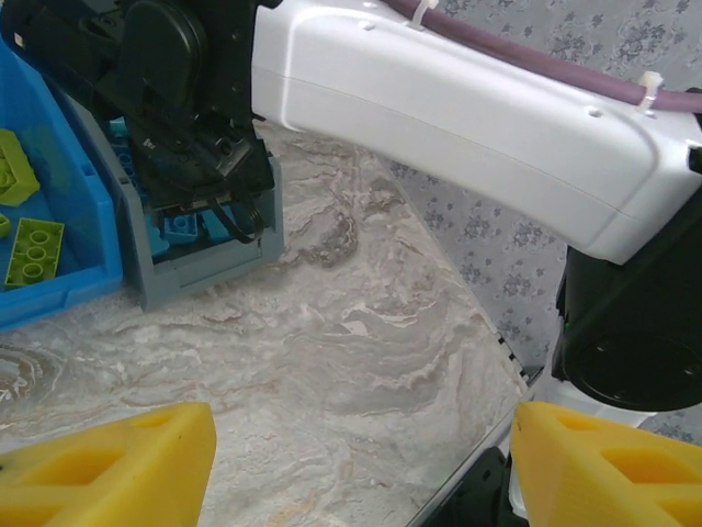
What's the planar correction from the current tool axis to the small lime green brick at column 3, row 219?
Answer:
29.8 cm left, 4.7 cm down
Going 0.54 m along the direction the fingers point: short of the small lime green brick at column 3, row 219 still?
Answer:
Nope
